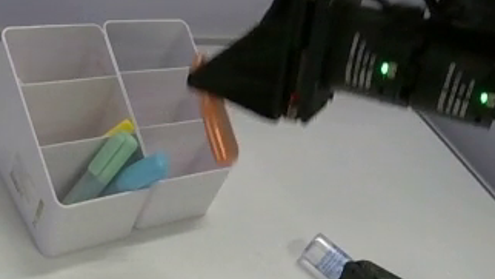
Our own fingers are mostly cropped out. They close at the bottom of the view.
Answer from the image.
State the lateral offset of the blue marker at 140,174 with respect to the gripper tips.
Something like 3.0 centimeters to the left.
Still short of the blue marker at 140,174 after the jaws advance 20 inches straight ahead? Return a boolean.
False
